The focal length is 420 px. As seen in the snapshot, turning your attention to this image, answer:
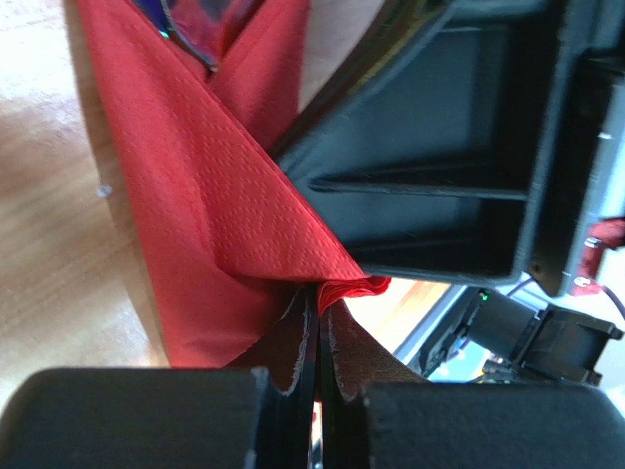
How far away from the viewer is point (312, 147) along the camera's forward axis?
97 millimetres

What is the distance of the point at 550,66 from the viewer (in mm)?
77

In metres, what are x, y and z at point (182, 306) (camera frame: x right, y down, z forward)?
(-0.037, 0.020, 0.120)

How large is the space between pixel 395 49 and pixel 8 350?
4.13 inches

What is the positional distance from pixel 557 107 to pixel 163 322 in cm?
11.2

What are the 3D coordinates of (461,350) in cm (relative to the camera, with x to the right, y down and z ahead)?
(16.3, 12.7, 45.9)

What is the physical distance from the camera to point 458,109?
0.304ft

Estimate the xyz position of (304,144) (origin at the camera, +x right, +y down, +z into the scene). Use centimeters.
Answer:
(-0.2, -2.0, 9.6)

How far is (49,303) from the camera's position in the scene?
0.318 ft

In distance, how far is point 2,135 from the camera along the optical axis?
7.6 cm

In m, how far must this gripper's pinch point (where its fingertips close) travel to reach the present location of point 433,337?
0.292

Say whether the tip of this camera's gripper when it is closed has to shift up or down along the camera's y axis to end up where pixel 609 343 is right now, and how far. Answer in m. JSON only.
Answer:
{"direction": "down", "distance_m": 0.076}

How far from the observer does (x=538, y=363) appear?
0.391m

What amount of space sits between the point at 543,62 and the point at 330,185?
5.0cm

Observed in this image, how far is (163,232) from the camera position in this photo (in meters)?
0.104

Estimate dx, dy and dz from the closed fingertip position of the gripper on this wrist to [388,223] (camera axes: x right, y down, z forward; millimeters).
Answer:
(17, -23, -40)

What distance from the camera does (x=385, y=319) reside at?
0.289 metres

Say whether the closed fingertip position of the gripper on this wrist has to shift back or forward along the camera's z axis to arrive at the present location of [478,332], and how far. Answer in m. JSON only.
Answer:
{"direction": "forward", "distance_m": 0.297}

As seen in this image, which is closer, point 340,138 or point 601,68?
point 601,68

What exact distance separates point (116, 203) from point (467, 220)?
3.38 inches

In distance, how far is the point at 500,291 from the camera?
46.4 cm

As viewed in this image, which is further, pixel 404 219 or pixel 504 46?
pixel 404 219

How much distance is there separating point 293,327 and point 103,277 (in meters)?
0.048

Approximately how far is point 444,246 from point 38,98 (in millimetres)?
95

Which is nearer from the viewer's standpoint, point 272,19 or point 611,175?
point 611,175
